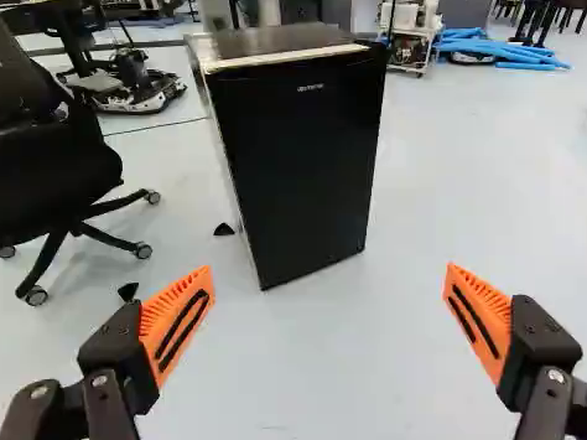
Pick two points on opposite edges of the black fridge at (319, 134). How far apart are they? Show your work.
Real size ≈ 45.8 cm
Edge pixels: (225, 163), (380, 117)
Size in the image = √((380 - 225)² + (163 - 117)²) = 162 px
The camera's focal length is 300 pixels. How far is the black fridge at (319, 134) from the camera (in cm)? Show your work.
Distance from the camera = focal length × real size / size in the image = 300 × 45.8 / 162 = 84.8 cm
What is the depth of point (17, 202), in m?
0.817
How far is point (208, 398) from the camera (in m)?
0.866
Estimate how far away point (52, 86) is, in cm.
98.7
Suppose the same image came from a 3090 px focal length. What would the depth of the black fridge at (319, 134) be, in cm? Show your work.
Distance from the camera = focal length × real size / size in the image = 3090 × 45.8 / 162 = 873.6 cm
